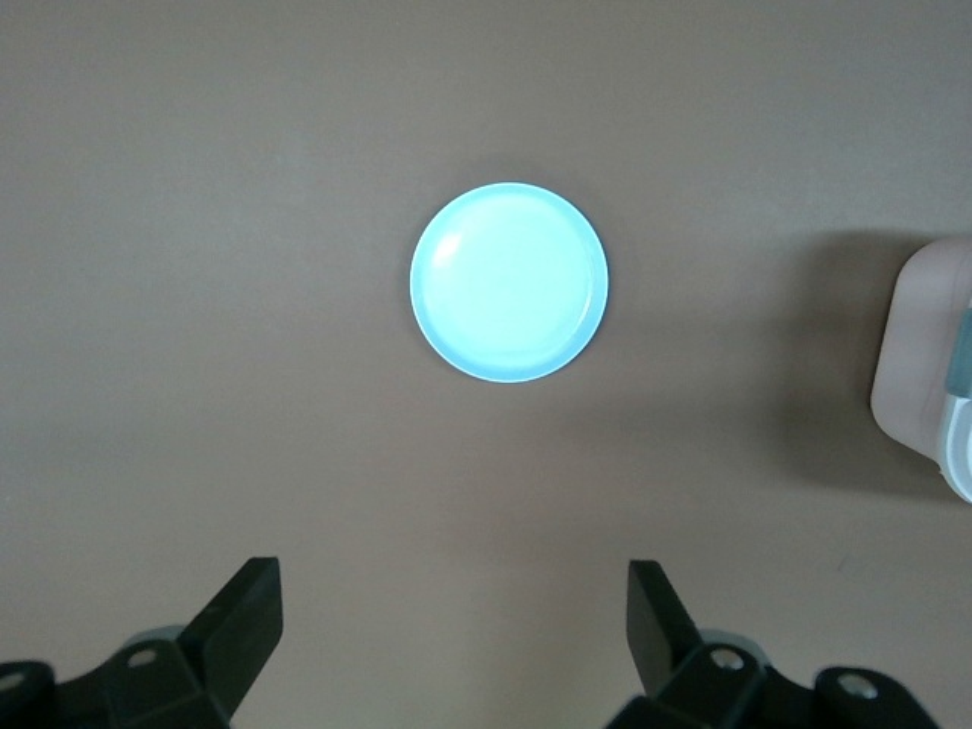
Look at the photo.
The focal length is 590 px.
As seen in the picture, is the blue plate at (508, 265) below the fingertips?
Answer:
no
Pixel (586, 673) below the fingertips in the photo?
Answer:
yes
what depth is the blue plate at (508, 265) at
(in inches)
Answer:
22 inches
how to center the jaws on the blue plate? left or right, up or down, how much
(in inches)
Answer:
1 inch right / 5 inches up
